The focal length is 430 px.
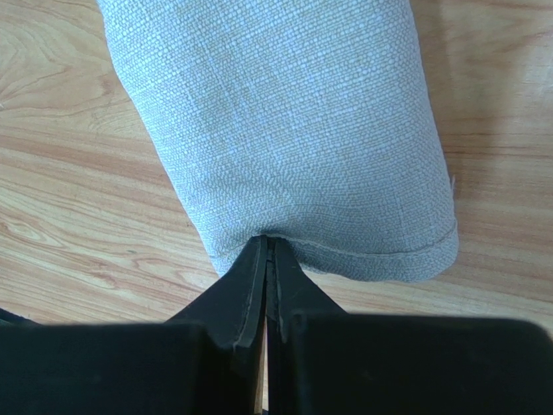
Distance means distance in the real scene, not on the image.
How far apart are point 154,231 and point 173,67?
90mm

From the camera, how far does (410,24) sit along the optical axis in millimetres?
106

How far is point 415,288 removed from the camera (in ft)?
0.496

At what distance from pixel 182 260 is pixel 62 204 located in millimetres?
69

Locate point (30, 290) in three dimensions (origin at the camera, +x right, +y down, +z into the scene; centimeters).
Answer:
(-15.1, 5.1, 25.7)

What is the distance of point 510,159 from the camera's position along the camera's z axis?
4.71 inches

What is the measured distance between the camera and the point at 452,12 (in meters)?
0.108

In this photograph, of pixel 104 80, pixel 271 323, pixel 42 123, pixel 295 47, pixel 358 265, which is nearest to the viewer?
pixel 271 323

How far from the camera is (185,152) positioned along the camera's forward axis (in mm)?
132

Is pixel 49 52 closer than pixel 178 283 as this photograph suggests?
Yes

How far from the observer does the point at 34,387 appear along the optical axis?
0.031 metres

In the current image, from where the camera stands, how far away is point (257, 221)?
13.6 centimetres

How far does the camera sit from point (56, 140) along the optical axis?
0.612ft

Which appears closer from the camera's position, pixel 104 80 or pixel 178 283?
pixel 104 80

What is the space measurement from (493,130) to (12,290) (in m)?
0.281

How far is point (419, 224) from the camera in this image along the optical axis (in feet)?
0.395

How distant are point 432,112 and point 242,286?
69 millimetres

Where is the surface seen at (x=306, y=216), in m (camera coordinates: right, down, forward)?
(0.009, 0.003, 0.130)

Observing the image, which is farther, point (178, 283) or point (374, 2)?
point (178, 283)

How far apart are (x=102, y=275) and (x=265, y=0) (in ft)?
0.554

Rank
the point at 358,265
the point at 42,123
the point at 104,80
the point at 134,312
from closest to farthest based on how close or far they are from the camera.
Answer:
1. the point at 358,265
2. the point at 104,80
3. the point at 42,123
4. the point at 134,312

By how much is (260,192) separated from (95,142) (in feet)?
0.293

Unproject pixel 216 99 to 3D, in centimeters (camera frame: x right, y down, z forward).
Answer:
(-1.7, -3.1, 12.1)
